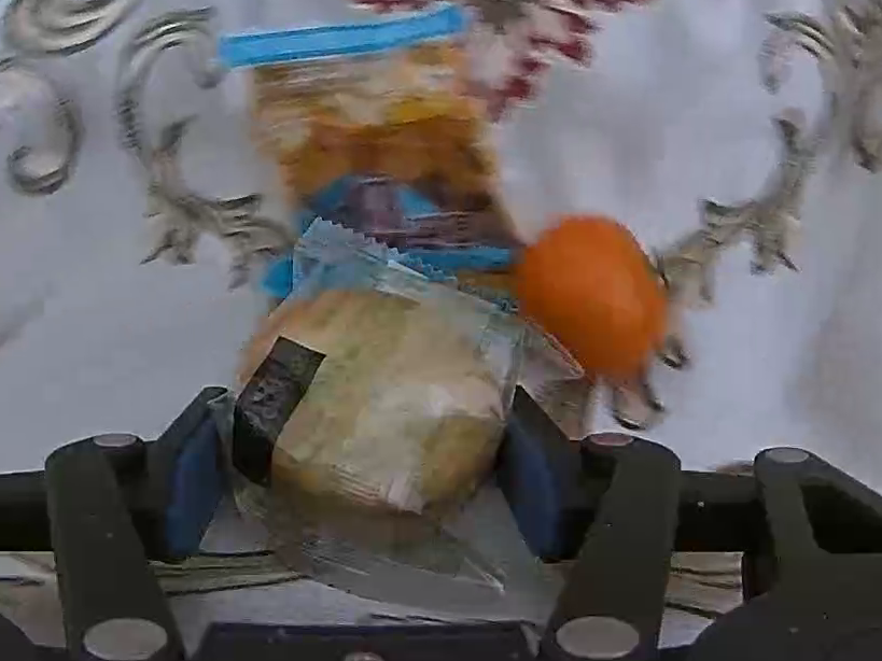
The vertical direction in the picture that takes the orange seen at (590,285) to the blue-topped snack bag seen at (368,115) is up.
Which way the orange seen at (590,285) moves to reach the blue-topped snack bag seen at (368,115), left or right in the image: left.
